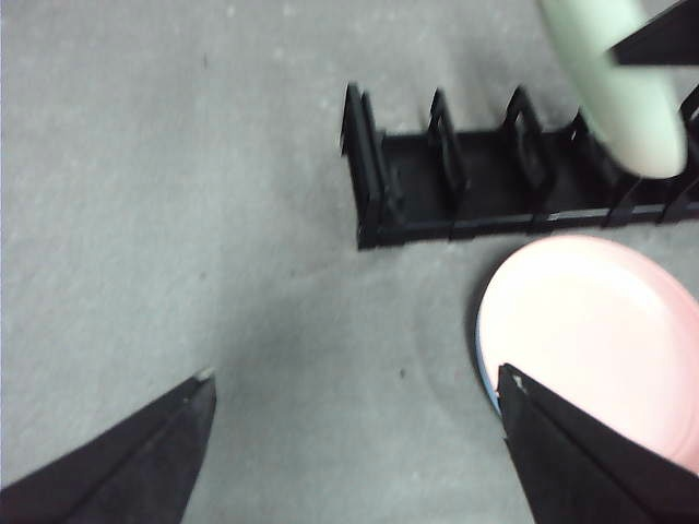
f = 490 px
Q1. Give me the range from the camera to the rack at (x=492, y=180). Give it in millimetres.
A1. About 472 millimetres from the camera.

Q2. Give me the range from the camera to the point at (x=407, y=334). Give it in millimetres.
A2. About 401 millimetres from the camera.

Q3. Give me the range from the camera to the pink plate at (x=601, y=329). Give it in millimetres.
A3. About 418 millimetres from the camera.

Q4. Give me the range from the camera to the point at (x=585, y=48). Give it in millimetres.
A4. About 246 millimetres from the camera.

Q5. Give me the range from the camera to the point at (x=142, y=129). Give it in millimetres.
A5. About 470 millimetres from the camera.

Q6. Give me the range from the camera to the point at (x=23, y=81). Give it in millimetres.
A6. About 483 millimetres from the camera.

